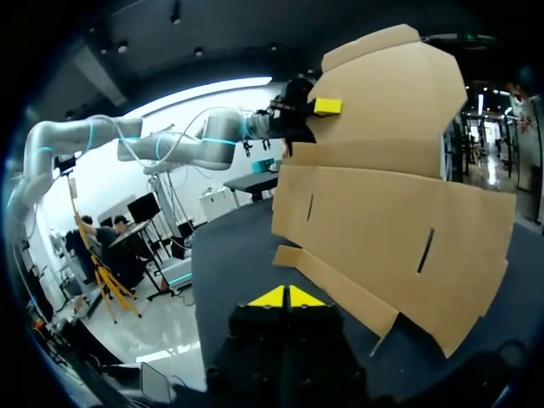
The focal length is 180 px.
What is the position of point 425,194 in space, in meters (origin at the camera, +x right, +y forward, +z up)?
(0.134, 0.129, 0.023)

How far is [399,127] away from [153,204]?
2.160 metres

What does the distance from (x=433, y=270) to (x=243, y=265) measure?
0.331 metres

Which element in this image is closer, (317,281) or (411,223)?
(411,223)

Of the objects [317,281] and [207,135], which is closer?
[317,281]

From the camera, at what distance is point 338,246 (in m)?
0.239

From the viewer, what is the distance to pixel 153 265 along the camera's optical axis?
211.3 cm

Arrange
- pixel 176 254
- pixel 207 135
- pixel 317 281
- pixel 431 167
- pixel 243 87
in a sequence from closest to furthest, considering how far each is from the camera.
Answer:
pixel 431 167
pixel 317 281
pixel 207 135
pixel 176 254
pixel 243 87

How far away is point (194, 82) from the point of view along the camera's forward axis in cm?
227.6

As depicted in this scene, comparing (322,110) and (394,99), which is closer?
(394,99)

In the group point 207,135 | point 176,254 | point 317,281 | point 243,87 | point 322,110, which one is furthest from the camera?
point 243,87

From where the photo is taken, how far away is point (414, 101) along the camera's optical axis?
0.121 metres

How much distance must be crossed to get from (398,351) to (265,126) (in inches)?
18.20

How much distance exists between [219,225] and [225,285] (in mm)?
364

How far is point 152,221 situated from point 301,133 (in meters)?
2.180

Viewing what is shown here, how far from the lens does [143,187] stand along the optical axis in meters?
2.332

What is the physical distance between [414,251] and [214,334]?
272mm

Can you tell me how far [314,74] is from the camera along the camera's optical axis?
2853 mm

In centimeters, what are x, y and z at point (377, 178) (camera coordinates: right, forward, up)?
(10.9, 18.3, 4.7)

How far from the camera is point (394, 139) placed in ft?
0.511

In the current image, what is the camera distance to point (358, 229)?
209 mm

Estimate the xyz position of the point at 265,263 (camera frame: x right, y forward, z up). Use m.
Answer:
(-0.037, 0.347, -0.091)

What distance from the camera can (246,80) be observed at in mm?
2384
